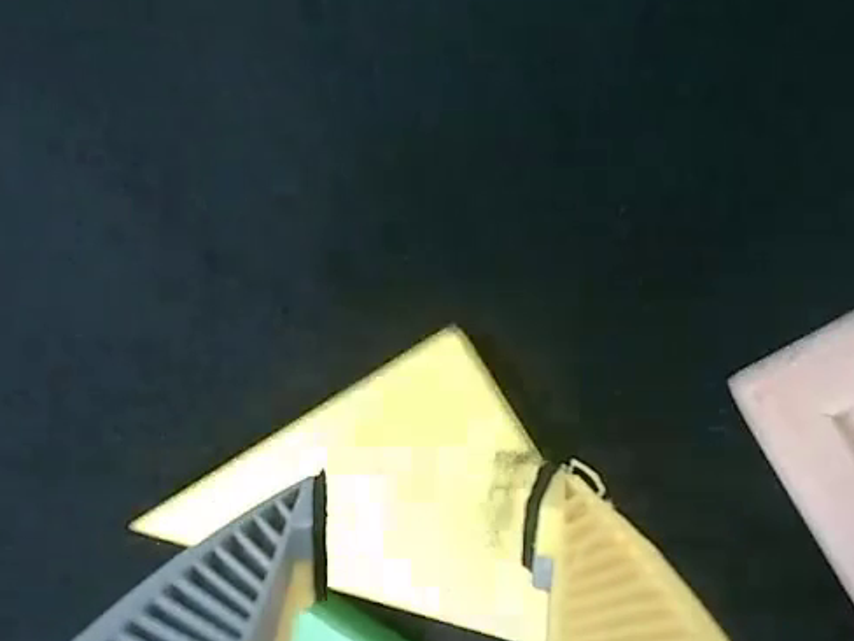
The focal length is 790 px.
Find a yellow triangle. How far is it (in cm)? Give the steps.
Pixel: (415, 443)
Edges: (336, 588), (405, 354)
Size in the image = sqrt((405 - 336)^2 + (588 - 354)^2) = 244 px
Physical size ≈ 4.1 cm
Depth = focal length * physical size / size in the image = 790 * 4.1 / 244 = 13.3 cm
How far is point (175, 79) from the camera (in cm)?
13.5
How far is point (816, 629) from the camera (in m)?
0.124
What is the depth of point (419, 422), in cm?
12.6
